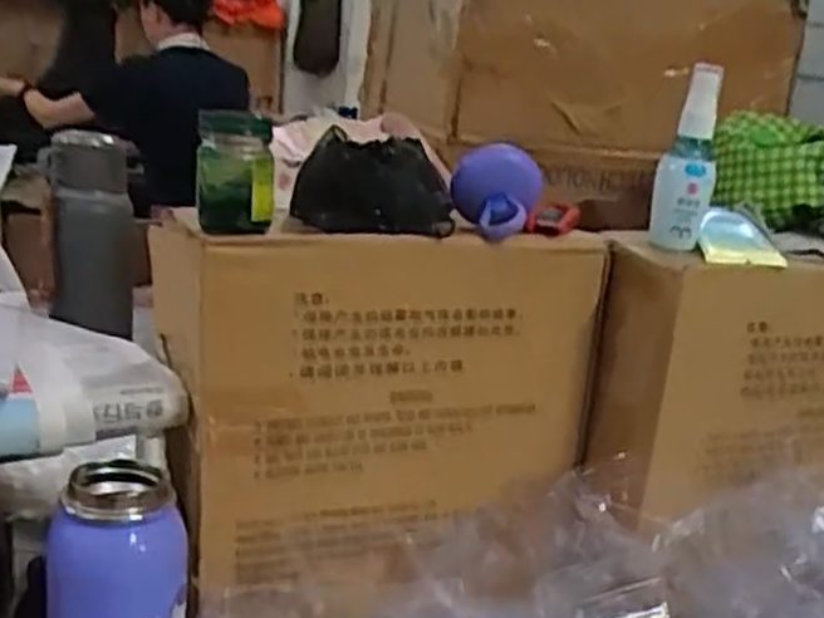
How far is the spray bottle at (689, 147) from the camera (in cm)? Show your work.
Edge pixels: (708, 63), (671, 251)
True size ≈ 12.8 cm
Apparent size = √((708 - 671)² + (251 - 63)²) = 192 px
Focal length ≈ 990 px
Distance from the camera = focal length × true size / apparent size = 990 × 12.8 / 192 = 66.0 cm
